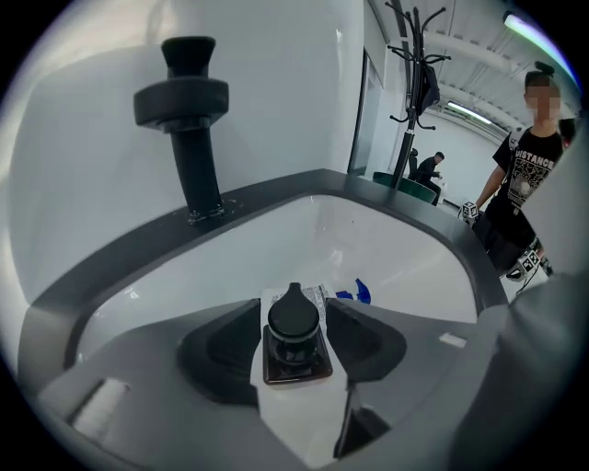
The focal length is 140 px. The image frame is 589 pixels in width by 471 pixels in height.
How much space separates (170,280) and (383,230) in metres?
0.297

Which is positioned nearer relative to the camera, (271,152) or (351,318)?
(351,318)

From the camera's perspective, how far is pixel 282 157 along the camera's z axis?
0.970 feet

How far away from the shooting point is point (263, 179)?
11.11 inches

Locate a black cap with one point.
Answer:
(294, 316)

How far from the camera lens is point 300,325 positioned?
0.257 ft

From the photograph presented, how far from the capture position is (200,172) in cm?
12.5

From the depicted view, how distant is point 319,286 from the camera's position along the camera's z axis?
19.7 cm

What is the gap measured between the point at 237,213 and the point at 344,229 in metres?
0.185

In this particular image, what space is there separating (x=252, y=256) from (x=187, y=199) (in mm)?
104

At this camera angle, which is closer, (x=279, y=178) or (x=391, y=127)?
(x=279, y=178)

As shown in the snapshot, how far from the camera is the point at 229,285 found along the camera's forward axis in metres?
0.148

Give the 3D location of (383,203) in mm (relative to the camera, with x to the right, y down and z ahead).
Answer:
(170, -58, 237)

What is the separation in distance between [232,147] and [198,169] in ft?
0.361

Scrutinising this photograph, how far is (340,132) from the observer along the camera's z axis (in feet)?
1.470

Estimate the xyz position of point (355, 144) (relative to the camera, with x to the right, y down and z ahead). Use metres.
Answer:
(0.602, -0.880, 1.167)

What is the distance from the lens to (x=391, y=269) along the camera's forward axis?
19.9 centimetres

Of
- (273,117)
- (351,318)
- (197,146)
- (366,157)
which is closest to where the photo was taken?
(351,318)

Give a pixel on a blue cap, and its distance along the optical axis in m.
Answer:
[363,293], 0.207 m
